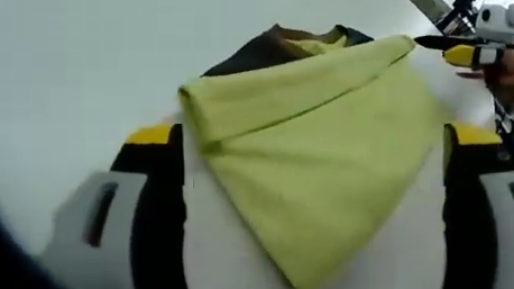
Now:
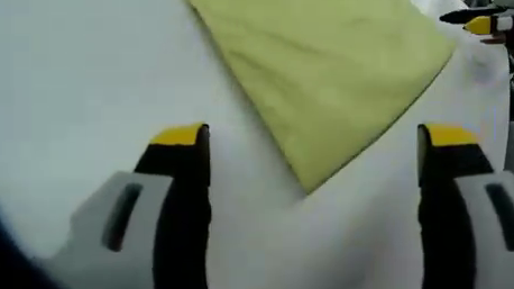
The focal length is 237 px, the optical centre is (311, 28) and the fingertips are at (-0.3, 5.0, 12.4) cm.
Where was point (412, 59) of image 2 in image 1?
[400, 153]
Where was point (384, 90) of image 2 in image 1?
[372, 189]
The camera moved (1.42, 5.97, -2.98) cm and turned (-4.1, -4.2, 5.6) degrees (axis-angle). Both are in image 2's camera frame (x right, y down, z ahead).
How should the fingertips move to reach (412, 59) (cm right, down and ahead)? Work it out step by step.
In image 1: (400, 153)
Lens distortion: too large to triangulate
Depth by eye ~ 27.5 cm
Right of the camera ~ 12.6 cm
Down from the camera ~ 3.8 cm
Offset = (right, down, depth) - fingertips = (12.6, 3.8, 27.5) - (-0.3, 5.0, 12.4) = (12.9, -1.2, 15.1) cm
Is that point where the fingertips would close? no
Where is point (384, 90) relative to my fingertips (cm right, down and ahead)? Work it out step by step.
In image 1: (372, 189)
Lens distortion: too large to triangulate
Depth by eye ~ 21.1 cm
Right of the camera ~ 6.9 cm
Down from the camera ~ 5.9 cm
Offset = (right, down, depth) - fingertips = (6.9, 5.9, 21.1) - (-0.3, 5.0, 12.4) = (7.2, 0.9, 8.7) cm
Is that point where the fingertips would close? no
